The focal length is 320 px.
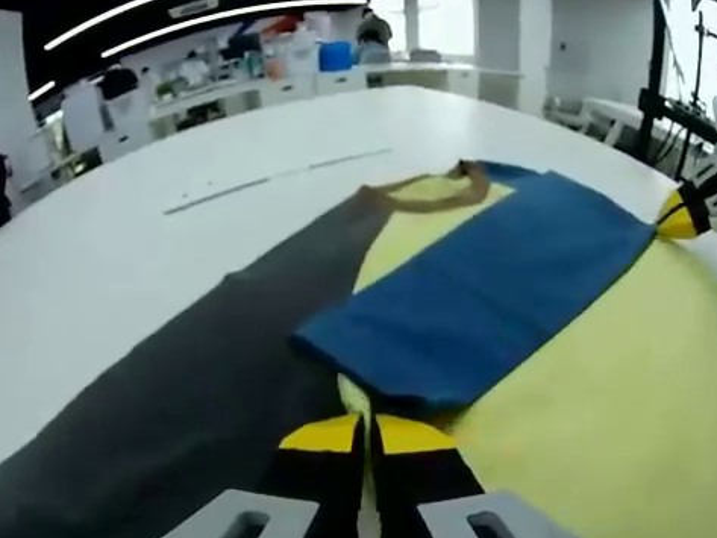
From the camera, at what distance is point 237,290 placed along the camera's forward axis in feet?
0.645

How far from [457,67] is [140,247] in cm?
308.4

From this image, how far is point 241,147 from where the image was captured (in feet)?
1.587

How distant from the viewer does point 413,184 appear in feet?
0.936

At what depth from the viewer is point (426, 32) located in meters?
4.283

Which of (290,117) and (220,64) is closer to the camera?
(290,117)

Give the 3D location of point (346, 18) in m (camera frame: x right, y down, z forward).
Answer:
(-0.264, -4.857, 4.867)

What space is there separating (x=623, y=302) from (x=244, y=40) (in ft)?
20.879

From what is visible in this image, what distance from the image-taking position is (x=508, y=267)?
0.626 ft

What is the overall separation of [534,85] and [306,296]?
4284 mm

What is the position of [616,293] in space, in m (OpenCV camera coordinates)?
(0.174, 0.014, 0.166)

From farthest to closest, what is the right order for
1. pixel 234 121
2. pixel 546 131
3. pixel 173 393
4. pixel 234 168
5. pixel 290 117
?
pixel 234 121
pixel 290 117
pixel 546 131
pixel 234 168
pixel 173 393

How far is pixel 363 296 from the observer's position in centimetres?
18.0

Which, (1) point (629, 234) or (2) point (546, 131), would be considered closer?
(1) point (629, 234)

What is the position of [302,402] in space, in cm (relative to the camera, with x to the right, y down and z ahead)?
(-2.5, 5.9, 13.3)

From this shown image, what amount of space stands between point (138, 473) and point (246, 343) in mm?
92

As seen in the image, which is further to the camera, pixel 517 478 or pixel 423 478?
pixel 517 478

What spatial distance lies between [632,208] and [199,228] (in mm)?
460

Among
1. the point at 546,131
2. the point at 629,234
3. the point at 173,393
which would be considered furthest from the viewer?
the point at 546,131

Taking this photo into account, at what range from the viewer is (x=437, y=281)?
185 millimetres

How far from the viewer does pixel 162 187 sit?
15.40 inches

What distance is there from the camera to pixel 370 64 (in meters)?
2.645

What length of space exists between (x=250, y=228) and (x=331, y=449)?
21.8 cm
